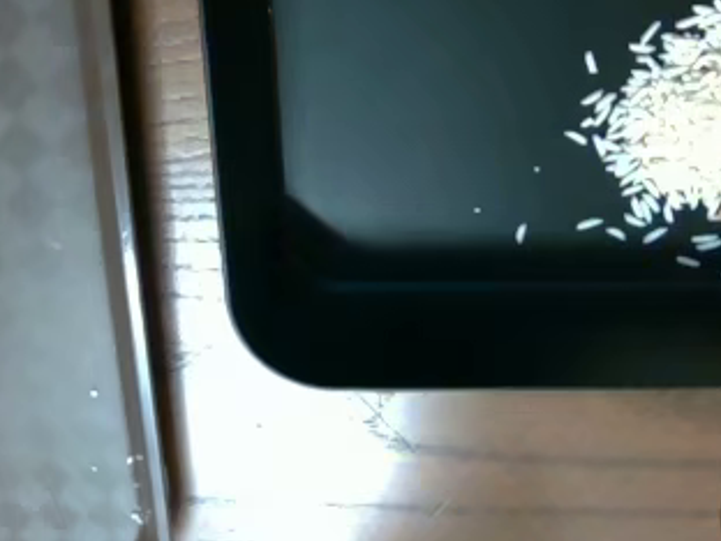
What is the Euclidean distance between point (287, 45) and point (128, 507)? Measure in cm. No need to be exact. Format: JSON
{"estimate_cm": 17}
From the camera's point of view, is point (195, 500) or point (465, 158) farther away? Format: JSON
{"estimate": "point (195, 500)"}
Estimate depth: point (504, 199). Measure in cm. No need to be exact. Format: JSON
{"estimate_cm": 21}
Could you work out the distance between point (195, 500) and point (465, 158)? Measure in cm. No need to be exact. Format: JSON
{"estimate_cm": 15}
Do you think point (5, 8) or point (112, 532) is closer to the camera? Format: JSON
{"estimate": "point (5, 8)"}
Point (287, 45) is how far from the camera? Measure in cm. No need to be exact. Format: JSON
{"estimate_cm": 20}
